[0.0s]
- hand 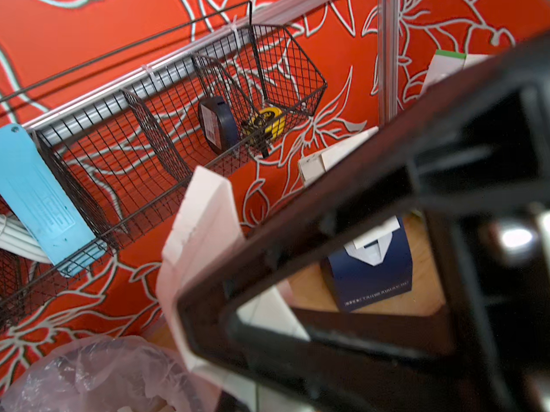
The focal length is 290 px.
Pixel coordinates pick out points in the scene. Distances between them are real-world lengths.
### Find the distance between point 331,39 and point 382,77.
8.7 inches

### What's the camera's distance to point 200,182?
3.2 inches

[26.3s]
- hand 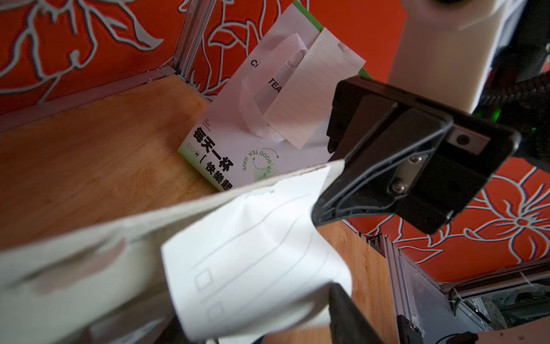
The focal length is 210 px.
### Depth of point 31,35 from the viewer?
9.6 inches

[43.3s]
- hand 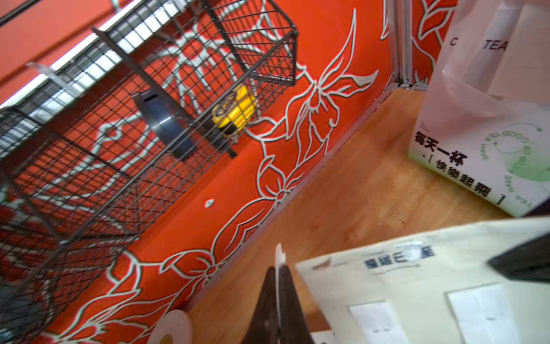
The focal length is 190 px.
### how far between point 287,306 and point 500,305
4.8 inches

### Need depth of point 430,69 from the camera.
19.6 inches

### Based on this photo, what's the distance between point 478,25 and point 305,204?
14.1 inches

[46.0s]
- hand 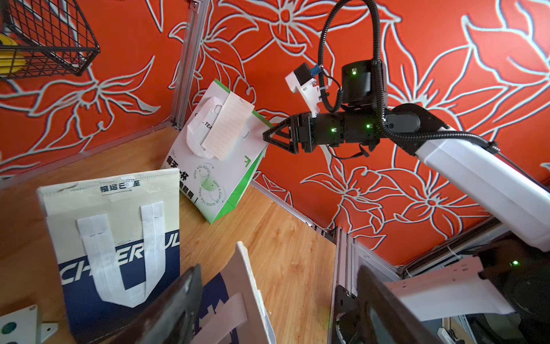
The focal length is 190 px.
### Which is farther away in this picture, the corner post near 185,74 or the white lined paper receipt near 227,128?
the corner post

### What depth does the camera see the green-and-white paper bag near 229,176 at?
17.6 inches

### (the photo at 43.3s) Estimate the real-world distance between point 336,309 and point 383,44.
22.0 inches

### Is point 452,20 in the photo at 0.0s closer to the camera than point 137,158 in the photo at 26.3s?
no

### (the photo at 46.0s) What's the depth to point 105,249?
9.0 inches

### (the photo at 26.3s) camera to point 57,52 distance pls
11.0 inches

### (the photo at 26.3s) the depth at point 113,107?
13.7 inches

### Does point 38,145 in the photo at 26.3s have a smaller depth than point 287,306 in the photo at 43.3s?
no

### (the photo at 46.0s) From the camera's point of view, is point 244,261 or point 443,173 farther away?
point 443,173

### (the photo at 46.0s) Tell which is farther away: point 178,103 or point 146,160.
point 178,103

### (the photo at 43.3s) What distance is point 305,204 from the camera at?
17.2 inches

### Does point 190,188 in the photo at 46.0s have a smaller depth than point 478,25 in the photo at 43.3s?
no

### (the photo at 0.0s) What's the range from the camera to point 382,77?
29.8 inches

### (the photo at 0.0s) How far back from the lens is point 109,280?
19.8 inches

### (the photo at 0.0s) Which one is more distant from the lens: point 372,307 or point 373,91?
point 373,91

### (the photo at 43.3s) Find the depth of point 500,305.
4.0 inches

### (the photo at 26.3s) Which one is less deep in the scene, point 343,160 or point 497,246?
point 343,160

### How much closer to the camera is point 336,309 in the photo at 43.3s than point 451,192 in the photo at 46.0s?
17.1 inches

